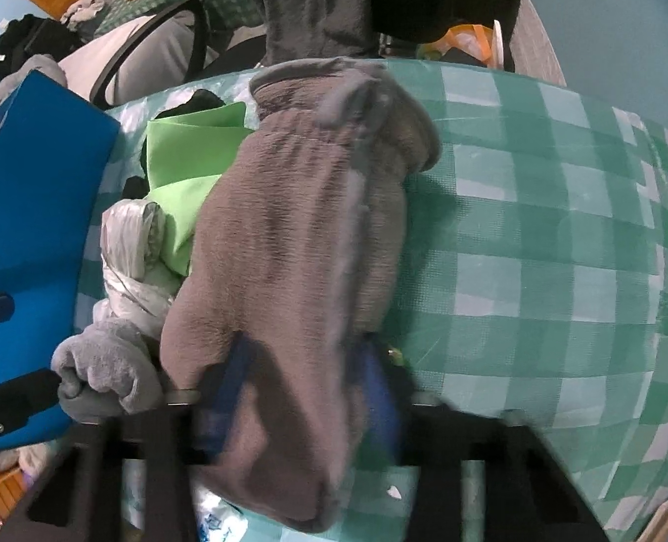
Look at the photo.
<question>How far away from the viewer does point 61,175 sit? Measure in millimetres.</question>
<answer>161 millimetres.</answer>
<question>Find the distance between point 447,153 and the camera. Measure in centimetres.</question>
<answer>It's 15.0 centimetres away.</answer>
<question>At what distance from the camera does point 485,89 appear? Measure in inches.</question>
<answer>That's 5.9 inches.</answer>
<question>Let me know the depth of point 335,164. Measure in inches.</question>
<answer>The camera is 3.9 inches from point 335,164.</answer>
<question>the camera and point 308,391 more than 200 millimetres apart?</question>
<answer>no</answer>
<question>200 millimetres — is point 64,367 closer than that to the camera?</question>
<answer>yes</answer>
